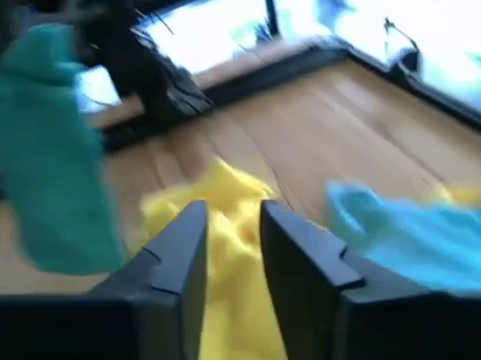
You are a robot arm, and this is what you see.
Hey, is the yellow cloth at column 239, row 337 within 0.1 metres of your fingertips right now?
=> No
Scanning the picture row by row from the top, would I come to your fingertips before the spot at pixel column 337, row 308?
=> Yes
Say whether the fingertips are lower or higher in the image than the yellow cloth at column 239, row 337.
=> Higher
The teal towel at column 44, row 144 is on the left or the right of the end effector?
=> Left
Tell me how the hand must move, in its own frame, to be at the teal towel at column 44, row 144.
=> Left by 0.127 metres, down by 0.036 metres, forward by 0.165 metres
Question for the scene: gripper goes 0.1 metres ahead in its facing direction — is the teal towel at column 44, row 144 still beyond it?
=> Yes
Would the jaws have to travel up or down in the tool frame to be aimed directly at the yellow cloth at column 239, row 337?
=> Down
